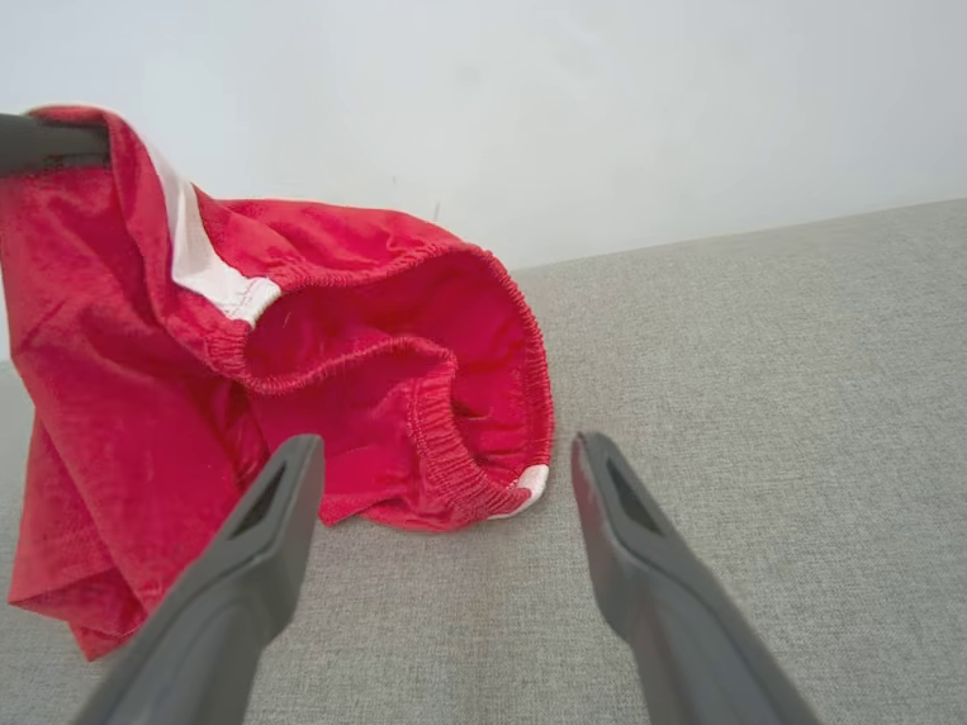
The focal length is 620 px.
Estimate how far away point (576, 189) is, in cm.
58.0
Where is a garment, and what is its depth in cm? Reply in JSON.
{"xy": [233, 326], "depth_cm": 21.2}
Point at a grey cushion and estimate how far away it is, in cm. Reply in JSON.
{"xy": [954, 383], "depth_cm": 25.8}
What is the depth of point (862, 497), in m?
0.223
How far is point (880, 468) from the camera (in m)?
0.231
